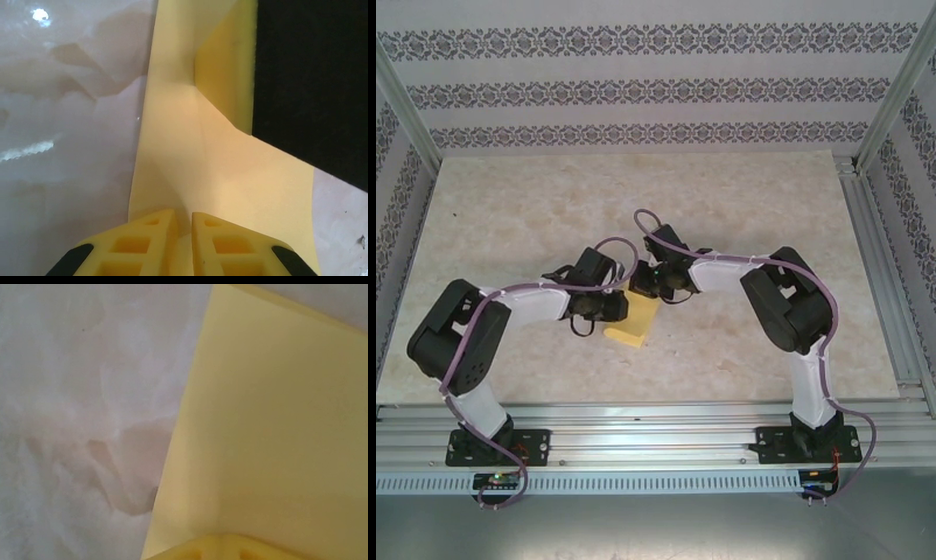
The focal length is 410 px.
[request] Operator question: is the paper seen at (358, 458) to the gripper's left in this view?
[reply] no
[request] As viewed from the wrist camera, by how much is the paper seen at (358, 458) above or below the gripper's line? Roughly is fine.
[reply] Move 33 millimeters up.
